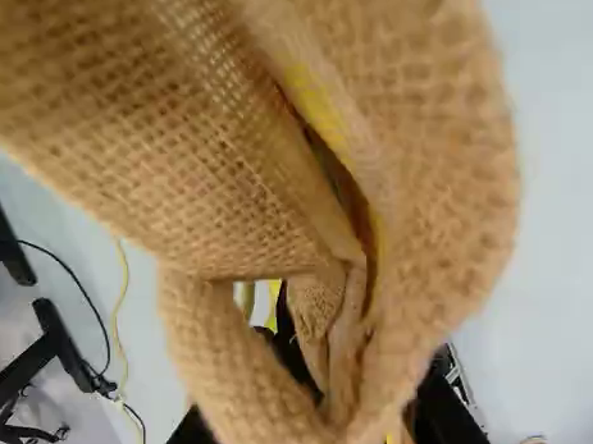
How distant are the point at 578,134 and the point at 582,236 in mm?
360

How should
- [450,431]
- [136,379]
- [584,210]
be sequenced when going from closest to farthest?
[450,431], [584,210], [136,379]

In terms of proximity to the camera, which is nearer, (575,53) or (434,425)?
(434,425)

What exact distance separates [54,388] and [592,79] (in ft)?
8.816

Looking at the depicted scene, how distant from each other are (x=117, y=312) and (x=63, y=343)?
0.349 m

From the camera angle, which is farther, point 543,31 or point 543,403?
point 543,403

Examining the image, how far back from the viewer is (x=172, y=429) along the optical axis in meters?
1.791

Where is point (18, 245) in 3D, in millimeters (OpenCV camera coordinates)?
(-1140, 91, 1376)

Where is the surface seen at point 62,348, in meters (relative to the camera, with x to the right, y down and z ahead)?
(-1.089, 0.588, 1.567)

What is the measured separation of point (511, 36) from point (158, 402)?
7.055 ft

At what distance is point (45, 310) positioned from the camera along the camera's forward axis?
149.9 cm

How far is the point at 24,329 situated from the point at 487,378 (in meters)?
2.155

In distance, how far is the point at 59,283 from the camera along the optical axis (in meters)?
1.440

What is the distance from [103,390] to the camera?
1.696 m

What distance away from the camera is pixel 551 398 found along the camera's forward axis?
50.28 inches

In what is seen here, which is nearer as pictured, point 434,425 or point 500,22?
point 434,425

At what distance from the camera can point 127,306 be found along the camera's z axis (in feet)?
4.731

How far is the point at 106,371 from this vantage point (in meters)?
1.655

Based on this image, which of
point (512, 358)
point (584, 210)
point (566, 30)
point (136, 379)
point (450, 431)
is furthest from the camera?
point (136, 379)

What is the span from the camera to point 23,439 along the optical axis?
1.961 meters

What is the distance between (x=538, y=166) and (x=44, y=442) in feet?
9.902

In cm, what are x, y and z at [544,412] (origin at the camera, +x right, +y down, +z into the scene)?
(112.8, 87.0, 131.6)

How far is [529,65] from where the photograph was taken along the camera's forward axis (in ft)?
2.511
